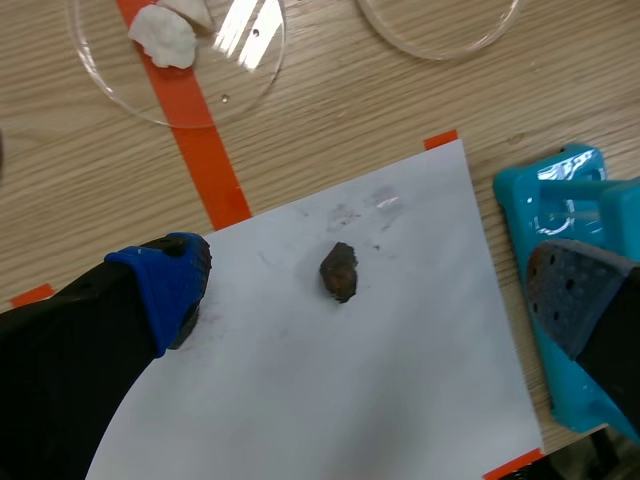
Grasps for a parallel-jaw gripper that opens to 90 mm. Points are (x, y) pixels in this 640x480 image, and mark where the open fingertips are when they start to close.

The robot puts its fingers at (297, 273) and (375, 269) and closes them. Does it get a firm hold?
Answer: Yes

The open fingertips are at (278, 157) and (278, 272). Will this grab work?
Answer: No

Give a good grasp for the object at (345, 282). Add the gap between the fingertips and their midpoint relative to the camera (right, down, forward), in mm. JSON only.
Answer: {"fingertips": [[300, 272], [371, 271]], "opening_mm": 37, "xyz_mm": [7, 13, 203]}

